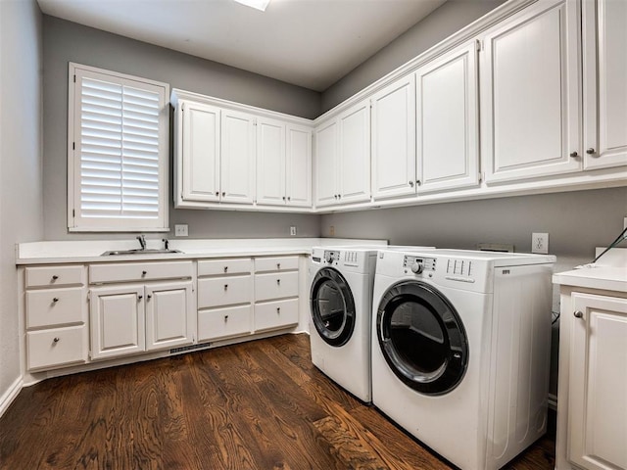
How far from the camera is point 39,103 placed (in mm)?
2383

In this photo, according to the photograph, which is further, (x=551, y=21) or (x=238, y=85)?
(x=238, y=85)

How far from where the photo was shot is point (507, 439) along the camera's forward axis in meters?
1.33

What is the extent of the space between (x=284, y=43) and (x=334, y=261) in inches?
85.1

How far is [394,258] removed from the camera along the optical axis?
64.2 inches

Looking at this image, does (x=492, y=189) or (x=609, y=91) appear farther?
(x=492, y=189)

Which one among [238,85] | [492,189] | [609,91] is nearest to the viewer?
[609,91]

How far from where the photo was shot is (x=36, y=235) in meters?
2.28

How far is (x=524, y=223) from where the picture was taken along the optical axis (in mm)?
1817

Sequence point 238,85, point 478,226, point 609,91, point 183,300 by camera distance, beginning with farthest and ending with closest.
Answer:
point 238,85, point 183,300, point 478,226, point 609,91

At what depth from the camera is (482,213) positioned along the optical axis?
2049 millimetres

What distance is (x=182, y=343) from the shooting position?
2.50 m

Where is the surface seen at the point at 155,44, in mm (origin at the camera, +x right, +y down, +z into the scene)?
(-1487, -1791, 2852)

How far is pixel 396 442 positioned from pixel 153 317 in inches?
75.5

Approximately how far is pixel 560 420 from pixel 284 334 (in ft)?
7.34

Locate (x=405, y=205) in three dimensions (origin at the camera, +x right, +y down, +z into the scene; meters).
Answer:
(0.75, -0.24, 2.48)

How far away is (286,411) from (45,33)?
3399 millimetres

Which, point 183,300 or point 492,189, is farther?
point 183,300

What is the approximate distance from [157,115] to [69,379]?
7.44 ft

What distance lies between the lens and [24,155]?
2.06 meters

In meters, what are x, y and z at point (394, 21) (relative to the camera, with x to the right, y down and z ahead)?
(0.67, -1.79, 2.53)

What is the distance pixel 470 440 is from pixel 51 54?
3.82 m

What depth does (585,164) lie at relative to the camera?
4.45ft
